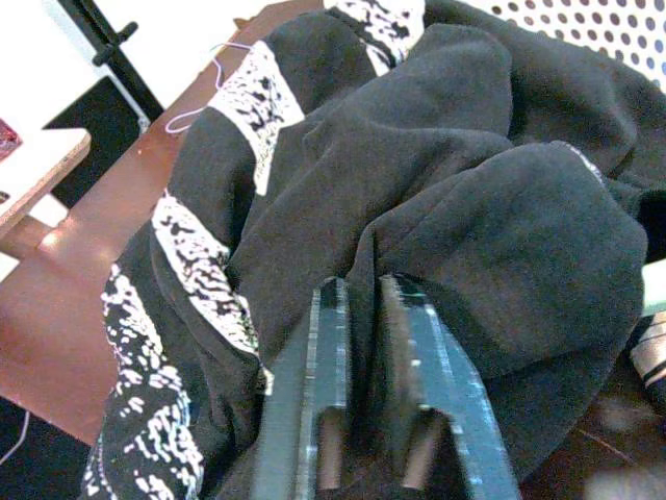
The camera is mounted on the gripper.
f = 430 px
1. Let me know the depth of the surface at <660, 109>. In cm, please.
About 16.0 cm from the camera.
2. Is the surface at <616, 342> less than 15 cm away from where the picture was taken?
Yes
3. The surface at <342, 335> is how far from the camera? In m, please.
About 0.078 m from the camera.
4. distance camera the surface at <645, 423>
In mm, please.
It's 187 mm away.
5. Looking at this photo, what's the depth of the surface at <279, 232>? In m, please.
Looks like 0.115 m.
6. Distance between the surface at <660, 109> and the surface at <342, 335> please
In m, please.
0.163 m or so.
